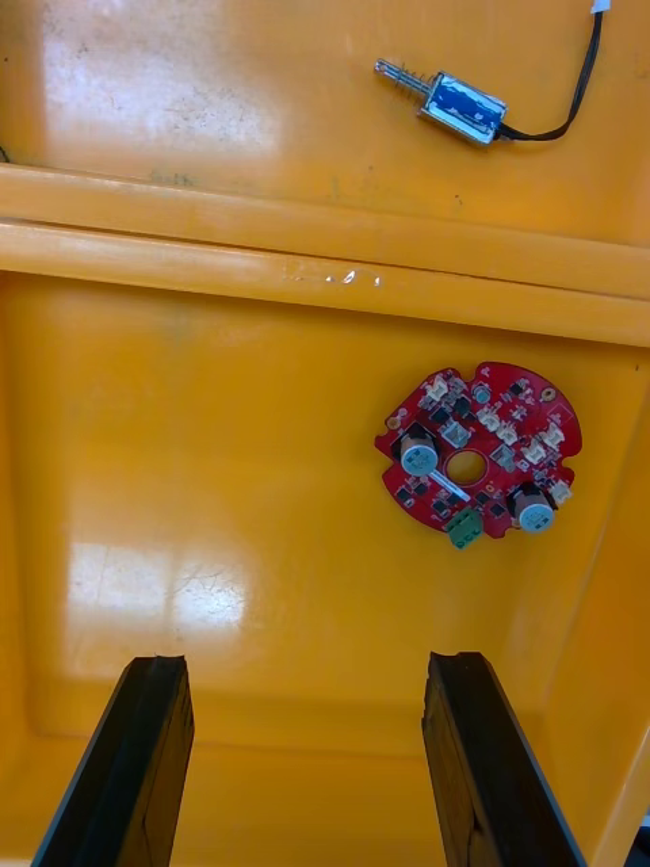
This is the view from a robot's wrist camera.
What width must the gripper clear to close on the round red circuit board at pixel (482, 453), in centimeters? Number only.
9.1
